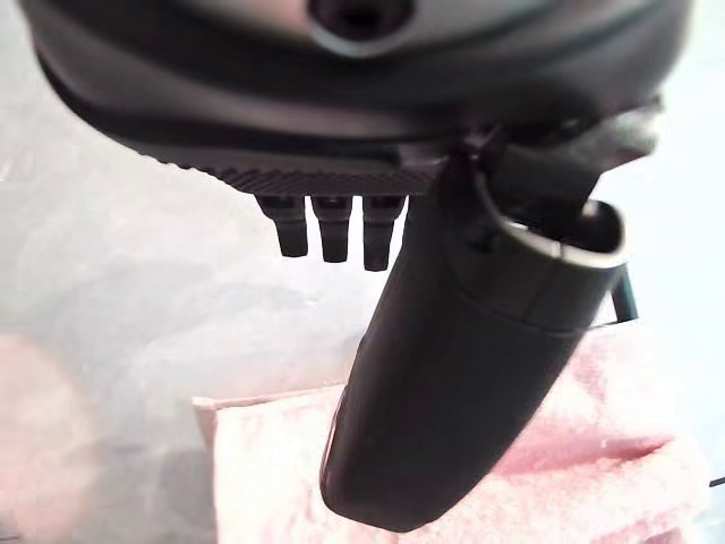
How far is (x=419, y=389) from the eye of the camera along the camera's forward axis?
0.210ft

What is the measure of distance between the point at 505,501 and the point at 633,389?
115 millimetres

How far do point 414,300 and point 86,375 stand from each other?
335 millimetres

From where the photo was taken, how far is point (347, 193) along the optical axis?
0.08 m

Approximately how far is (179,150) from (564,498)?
0.29m

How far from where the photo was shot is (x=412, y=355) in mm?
62

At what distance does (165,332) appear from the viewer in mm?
285

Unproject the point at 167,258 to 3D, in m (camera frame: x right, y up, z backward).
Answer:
(-0.163, 0.021, -0.283)

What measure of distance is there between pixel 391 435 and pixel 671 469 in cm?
26.3

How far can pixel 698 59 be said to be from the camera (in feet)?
0.97

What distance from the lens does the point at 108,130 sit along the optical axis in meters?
0.06

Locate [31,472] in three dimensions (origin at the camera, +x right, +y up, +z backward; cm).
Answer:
(-28.3, -15.8, -28.4)

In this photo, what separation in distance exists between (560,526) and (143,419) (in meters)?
0.32

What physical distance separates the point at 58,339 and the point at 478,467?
1.141ft

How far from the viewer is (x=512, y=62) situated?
0.136 feet

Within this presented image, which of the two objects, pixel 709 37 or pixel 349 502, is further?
pixel 709 37

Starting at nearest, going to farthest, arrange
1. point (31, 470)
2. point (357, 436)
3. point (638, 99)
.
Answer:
1. point (638, 99)
2. point (357, 436)
3. point (31, 470)

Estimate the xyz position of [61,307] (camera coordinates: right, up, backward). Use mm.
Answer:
(-250, -19, -281)

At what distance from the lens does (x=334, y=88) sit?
47mm

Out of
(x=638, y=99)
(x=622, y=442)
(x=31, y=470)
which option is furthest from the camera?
(x=31, y=470)

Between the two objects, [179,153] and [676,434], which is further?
[676,434]

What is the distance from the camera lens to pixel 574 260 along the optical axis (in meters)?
0.05

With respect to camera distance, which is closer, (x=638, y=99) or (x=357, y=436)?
(x=638, y=99)
